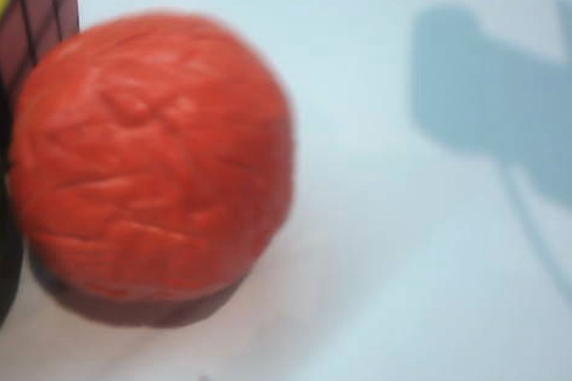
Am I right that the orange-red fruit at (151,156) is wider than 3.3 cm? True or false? True
